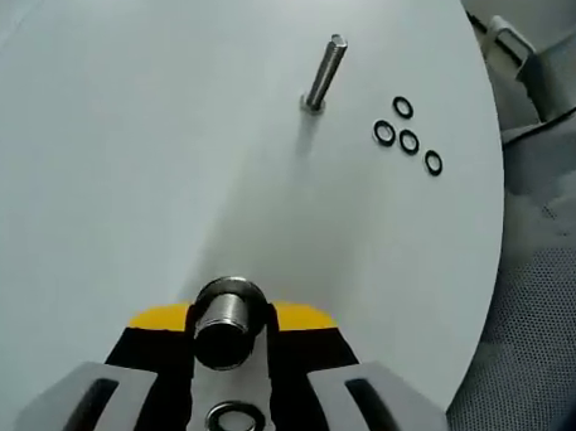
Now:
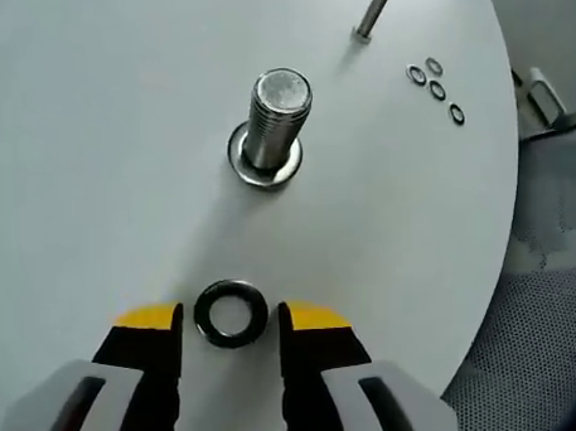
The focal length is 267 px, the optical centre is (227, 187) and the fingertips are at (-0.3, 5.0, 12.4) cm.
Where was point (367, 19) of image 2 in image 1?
[316, 89]
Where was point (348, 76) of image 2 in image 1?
[309, 159]
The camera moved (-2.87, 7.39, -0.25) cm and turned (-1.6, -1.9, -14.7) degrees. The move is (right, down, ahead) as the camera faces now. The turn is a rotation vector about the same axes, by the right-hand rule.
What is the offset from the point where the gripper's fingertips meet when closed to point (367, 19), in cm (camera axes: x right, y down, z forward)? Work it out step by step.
Same point in image 1: (316, 89)
Lens distortion: too large to triangulate
Depth ≈ 14.2 cm
Right of the camera ≈ 9.9 cm
Down from the camera ≈ -11.9 cm
Offset = (right, down, depth) - fingertips = (9.9, -11.9, 14.2) - (-0.3, 5.0, 12.4) = (10.2, -16.9, 1.8) cm
Between the fingers? no
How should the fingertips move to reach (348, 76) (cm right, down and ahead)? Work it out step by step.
Same point in image 1: (309, 159)
Lens distortion: too large to triangulate
Depth ≈ 15.4 cm
Right of the camera ≈ 8.1 cm
Down from the camera ≈ -7.4 cm
Offset = (right, down, depth) - fingertips = (8.1, -7.4, 15.4) - (-0.3, 5.0, 12.4) = (8.4, -12.4, 3.0) cm
Between the fingers? no
